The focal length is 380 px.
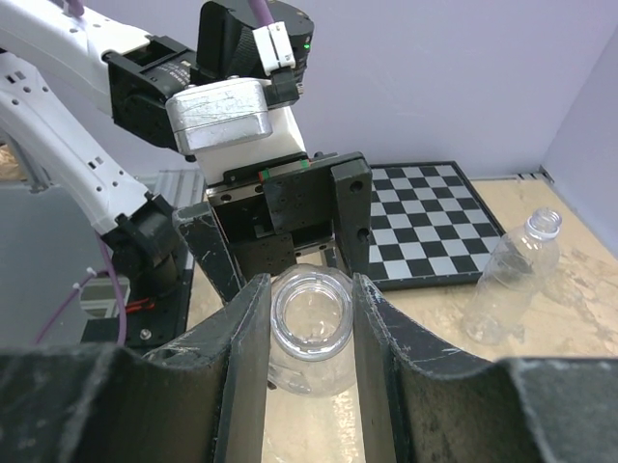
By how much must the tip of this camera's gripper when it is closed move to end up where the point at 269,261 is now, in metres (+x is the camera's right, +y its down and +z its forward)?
(-0.031, -0.001, 0.111)

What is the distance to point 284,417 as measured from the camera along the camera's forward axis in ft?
1.409

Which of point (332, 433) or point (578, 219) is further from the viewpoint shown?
point (578, 219)

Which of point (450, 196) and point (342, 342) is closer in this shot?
point (342, 342)

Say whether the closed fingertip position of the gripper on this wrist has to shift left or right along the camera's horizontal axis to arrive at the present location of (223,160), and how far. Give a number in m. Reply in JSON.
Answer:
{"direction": "left", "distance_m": 0.048}

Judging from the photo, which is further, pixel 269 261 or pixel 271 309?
pixel 269 261

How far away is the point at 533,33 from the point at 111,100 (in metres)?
0.693

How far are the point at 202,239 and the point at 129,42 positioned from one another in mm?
189

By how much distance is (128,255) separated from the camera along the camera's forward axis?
44.0cm

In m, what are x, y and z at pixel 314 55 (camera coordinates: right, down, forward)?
(-0.004, -0.302, 0.627)

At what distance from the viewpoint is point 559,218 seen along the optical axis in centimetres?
38.4

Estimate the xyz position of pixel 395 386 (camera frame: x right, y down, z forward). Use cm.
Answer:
(1.5, 2.8, 7.2)

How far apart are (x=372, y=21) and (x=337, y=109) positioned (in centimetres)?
15.5

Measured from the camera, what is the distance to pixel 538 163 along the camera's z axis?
2.807 ft

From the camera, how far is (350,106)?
69.9 cm

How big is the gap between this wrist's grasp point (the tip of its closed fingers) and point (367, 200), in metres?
0.083

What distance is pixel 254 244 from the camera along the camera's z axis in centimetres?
24.5

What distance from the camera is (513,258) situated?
1.361 feet

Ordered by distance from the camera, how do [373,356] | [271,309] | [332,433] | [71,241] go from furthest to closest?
[71,241] > [332,433] > [271,309] > [373,356]

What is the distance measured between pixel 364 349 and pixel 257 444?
39 mm

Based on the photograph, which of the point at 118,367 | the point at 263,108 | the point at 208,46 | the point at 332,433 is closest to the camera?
the point at 118,367

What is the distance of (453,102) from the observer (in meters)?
0.723

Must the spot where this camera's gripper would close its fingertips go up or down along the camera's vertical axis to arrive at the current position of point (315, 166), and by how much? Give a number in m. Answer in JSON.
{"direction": "up", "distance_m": 0.057}

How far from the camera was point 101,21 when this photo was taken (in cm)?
29.6

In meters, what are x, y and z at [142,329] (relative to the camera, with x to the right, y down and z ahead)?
(-0.225, 0.119, 0.487)

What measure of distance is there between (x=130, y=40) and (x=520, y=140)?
0.779m

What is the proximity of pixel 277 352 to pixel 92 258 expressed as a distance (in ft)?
1.784
